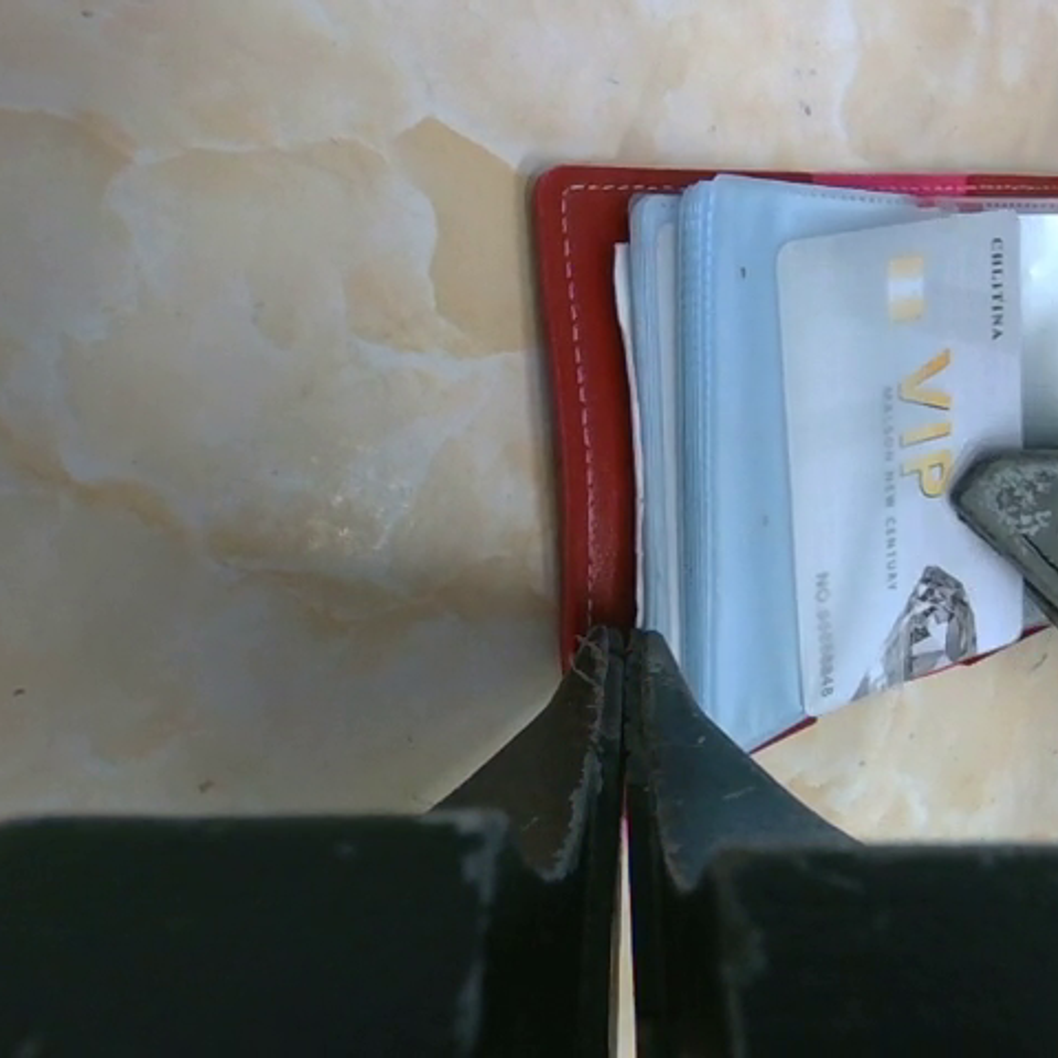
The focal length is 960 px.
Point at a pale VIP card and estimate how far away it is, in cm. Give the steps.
Location: (900, 296)
Endpoints: (897, 228), (918, 675)
Apparent size = √((918 − 897)² + (675 − 228)²) = 447 px
True size ≈ 8.3 cm
Depth = focal length × true size / apparent size = 960 × 8.3 / 447 = 17.8 cm
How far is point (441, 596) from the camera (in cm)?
13.6
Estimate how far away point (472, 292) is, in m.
0.13
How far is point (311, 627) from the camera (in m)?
0.12
